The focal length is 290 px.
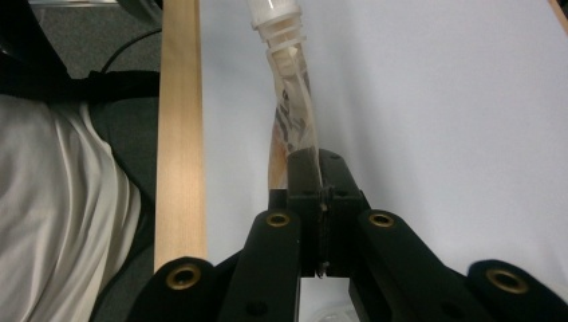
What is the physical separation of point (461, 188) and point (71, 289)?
1.399 ft

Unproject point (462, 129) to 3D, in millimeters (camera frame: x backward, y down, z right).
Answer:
(-343, -37, 213)

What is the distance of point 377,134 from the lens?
33.6 cm

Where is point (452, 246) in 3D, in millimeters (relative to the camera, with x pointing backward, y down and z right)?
(-296, 87, 173)

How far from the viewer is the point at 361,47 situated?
1.242 ft

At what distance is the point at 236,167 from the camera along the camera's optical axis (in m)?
0.315

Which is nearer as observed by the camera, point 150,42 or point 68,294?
point 68,294

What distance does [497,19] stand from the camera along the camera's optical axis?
0.406 m

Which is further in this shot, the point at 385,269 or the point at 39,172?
the point at 39,172

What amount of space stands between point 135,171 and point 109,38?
3.472 feet

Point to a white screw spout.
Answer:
[276, 15]

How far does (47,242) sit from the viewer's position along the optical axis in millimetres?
290

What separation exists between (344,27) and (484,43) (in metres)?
0.190

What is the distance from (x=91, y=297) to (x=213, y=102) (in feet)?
0.803

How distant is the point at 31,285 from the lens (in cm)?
27.4

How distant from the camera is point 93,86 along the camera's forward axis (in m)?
0.424

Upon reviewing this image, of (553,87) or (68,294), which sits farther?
(553,87)

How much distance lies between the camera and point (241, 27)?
0.379m
